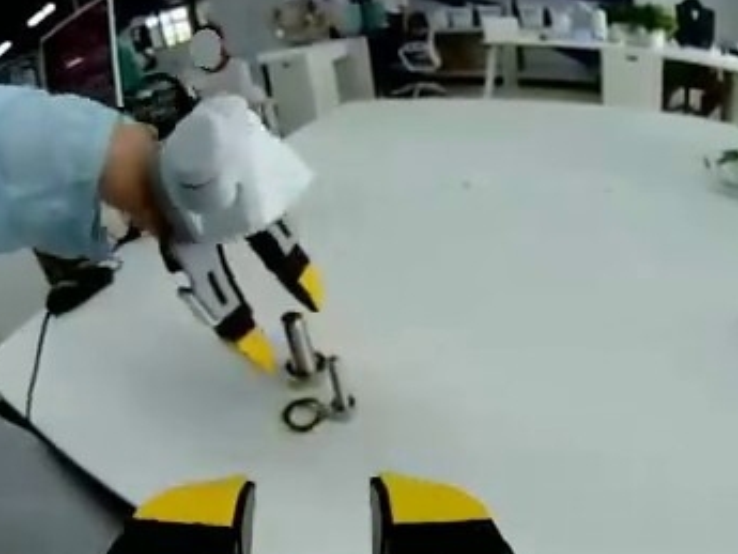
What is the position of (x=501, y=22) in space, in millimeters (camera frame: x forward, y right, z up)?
(2576, 937, 1654)

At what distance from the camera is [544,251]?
0.495m

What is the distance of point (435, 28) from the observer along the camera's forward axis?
4.919 m

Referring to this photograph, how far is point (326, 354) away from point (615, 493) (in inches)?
10.52

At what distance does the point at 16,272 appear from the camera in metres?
1.759

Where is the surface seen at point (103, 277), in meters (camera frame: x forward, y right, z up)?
(0.565, -0.373, 0.000)

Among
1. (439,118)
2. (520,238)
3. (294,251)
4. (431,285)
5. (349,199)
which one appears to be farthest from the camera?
(439,118)

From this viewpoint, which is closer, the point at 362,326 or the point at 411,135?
the point at 362,326

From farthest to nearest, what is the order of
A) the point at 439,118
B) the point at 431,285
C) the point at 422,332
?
the point at 439,118 → the point at 431,285 → the point at 422,332

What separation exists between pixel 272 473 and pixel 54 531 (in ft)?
0.597

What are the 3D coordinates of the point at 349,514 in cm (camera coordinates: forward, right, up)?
(26.6, -0.8, -15.3)

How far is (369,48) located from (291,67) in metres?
0.933

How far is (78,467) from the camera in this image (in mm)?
306

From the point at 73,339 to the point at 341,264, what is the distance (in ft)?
1.132

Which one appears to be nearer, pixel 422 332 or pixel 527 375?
pixel 527 375

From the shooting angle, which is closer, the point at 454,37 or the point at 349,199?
the point at 349,199

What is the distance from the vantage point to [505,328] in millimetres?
398

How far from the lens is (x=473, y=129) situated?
36.04 inches

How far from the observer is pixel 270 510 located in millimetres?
273

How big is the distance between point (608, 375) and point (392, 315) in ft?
0.685

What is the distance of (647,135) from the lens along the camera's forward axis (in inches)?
31.65

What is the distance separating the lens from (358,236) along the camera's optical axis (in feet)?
1.898

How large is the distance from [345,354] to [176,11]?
619.1 centimetres
